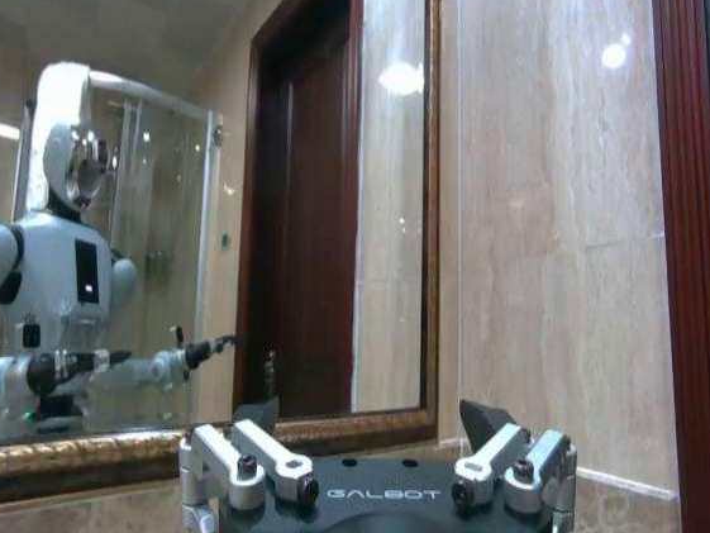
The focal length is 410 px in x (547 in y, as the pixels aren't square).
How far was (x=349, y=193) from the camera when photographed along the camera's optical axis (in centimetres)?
122.1

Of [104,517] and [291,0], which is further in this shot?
[291,0]

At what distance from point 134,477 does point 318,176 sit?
3.417ft

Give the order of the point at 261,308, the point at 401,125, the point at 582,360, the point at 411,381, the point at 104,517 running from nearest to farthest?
the point at 104,517 < the point at 582,360 < the point at 411,381 < the point at 401,125 < the point at 261,308

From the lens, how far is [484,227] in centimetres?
86.2

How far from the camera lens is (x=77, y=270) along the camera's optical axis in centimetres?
106.8

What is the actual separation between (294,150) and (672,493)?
1.339m

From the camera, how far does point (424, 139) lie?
873 millimetres

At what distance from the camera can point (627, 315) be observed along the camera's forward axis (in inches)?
25.33

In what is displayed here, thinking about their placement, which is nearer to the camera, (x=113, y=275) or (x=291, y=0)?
(x=113, y=275)

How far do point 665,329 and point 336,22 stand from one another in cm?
122.6

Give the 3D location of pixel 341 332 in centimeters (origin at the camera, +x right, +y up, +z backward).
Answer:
(-3.8, -13.9, -116.1)

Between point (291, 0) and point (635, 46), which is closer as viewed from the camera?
point (635, 46)

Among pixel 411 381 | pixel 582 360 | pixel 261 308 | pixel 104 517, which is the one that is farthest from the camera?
pixel 261 308

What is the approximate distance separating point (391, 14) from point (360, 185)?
1.178 feet

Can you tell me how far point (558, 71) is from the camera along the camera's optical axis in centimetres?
78.0

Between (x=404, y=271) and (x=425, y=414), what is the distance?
0.975 ft

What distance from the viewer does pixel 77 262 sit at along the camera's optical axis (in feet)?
3.522

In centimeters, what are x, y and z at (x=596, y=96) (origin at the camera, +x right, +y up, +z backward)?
(42.2, 22.2, -72.2)

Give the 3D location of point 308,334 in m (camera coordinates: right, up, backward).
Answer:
(-0.147, -0.162, -1.302)

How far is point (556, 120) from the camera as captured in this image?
77.2 centimetres

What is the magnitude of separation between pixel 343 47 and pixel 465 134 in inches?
25.27

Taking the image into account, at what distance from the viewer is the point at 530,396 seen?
739 millimetres
